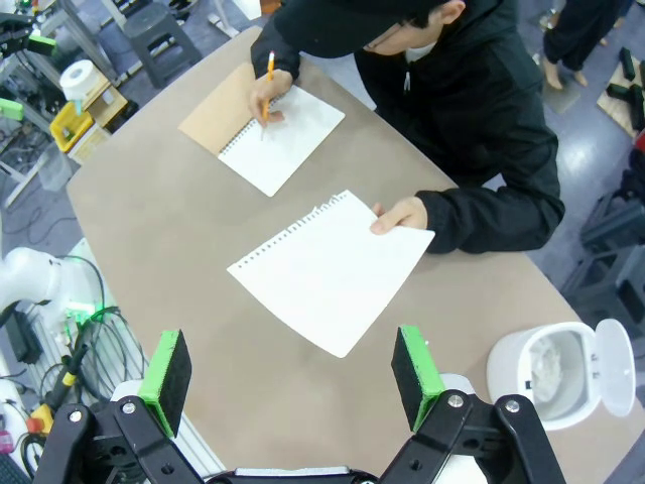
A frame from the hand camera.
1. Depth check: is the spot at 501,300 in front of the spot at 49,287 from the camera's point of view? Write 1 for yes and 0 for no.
1
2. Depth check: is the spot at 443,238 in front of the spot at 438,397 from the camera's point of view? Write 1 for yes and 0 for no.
0
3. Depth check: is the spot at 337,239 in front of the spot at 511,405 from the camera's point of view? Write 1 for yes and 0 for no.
0
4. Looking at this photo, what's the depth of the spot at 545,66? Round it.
1.55 m.
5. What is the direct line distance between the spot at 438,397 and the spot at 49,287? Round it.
0.80 m.
